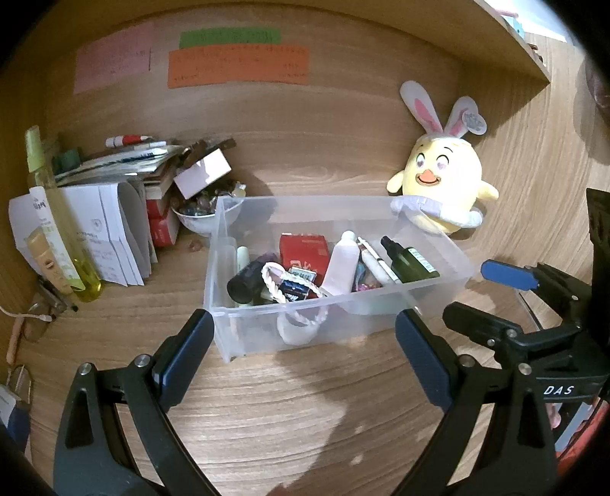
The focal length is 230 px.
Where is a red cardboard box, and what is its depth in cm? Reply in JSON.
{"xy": [305, 250], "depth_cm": 26.7}
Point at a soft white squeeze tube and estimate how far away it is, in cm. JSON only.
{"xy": [341, 267], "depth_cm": 24.4}
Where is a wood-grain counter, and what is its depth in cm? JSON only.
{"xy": [267, 419], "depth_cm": 14.6}
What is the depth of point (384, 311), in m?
0.194
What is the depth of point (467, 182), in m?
0.295
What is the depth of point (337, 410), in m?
0.156
